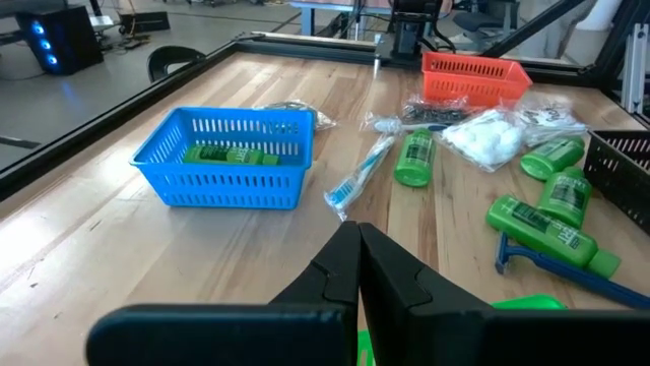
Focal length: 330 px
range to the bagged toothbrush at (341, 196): 12.6 inches
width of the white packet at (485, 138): 3.2 inches
